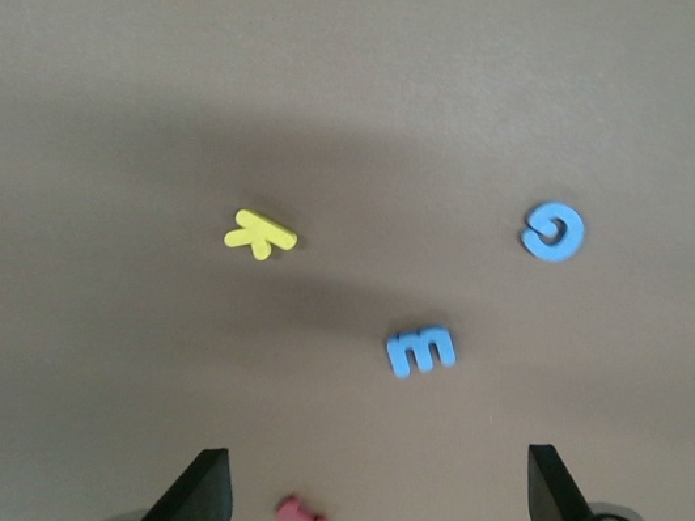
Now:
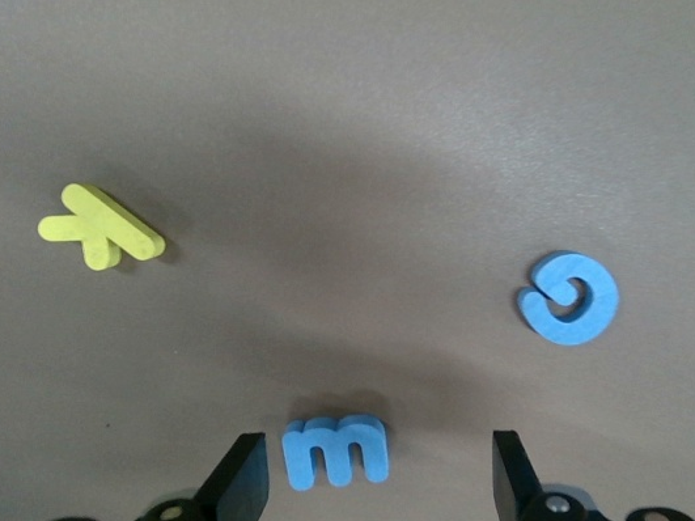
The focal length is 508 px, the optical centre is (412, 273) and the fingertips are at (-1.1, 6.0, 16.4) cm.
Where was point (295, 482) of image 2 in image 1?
[398, 373]
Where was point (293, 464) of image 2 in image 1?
[396, 360]
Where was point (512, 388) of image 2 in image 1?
[525, 295]
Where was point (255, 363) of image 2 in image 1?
[362, 302]
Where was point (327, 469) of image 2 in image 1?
[417, 361]
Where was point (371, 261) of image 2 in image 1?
[424, 228]
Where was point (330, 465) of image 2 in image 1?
[418, 359]
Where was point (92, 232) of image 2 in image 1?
[256, 237]
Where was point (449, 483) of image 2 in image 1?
[494, 361]
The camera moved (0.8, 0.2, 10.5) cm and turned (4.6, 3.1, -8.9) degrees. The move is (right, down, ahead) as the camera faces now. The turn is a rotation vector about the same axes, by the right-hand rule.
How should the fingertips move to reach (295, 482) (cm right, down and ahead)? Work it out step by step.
In image 1: (398, 373)
Lens distortion: small
With the camera's turn undone = (398, 373) rotated by (-4.6, -3.1, 8.9) degrees = (351, 411)
Shift in y = 411 - 482 = -71 px
Pixels from centre = 411 - 273 = 138 px
Depth = (focal length * move down - pixels from centre * move ahead) / shift = (508 * 0.2 - 138 * 10.5) / (-71) = (101.6 - 1449) / (-71) = -1347.4 / (-71) = 19.0 cm
Right of the camera = (x - centre x) * depth / focal length = (295 - 412) * 19.0 / 508 = -4.4 cm
Down from the camera = (y - centre y) * depth / focal length = (482 - 273) * 19.0 / 508 = 7.8 cm
From the fingertips = (right, down, depth) - fingertips = (-4.4, 7.8, 19.0) - (-1.1, 6.0, 16.4) = (-3.3, 1.8, 2.6) cm
Between the fingers? no
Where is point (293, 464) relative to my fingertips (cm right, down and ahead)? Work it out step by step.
In image 1: (396, 360)
Lens distortion: small
With the camera's turn undone = (396, 360) rotated by (-4.6, -3.1, 8.9) degrees = (351, 397)
Shift in y = 397 - 464 = -67 px
Pixels from centre = 397 - 273 = 124 px
Depth = (focal length * move down - pixels from centre * move ahead) / shift = (508 * 0.2 - 124 * 10.5) / (-67) = (101.6 - 1302) / (-67) = -1200.4 / (-67) = 17.9 cm
Right of the camera = (x - centre x) * depth / focal length = (293 - 412) * 17.9 / 508 = -4.2 cm
Down from the camera = (y - centre y) * depth / focal length = (464 - 273) * 17.9 / 508 = 6.7 cm
From the fingertips = (right, down, depth) - fingertips = (-4.2, 6.7, 17.9) - (-1.1, 6.0, 16.4) = (-3.1, 0.7, 1.5) cm
Between the fingers? maybe
